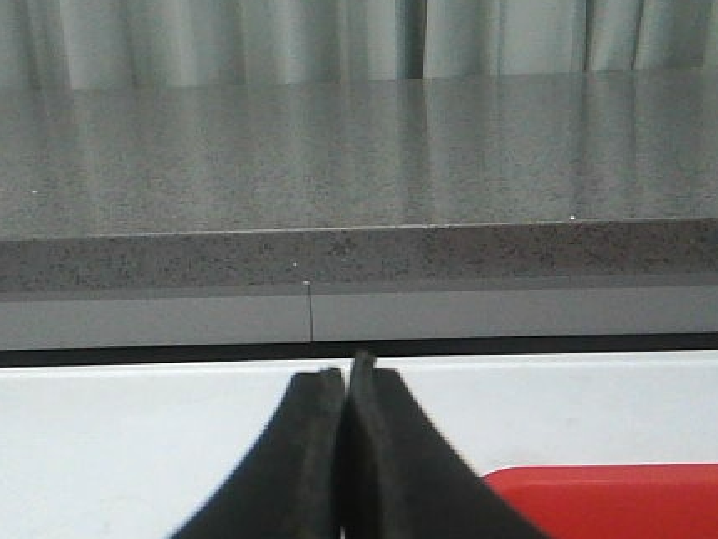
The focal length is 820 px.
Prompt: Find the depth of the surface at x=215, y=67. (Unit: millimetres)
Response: About 1126 millimetres

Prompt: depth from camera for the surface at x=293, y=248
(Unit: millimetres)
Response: About 543 millimetres

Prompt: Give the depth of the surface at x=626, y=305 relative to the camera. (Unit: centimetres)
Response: About 56.4 centimetres

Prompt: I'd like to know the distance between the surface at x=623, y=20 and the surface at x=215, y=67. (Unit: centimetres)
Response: About 55.2 centimetres

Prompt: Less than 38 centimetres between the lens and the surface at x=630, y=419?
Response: No

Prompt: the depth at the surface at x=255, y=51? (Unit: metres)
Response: About 1.127 metres

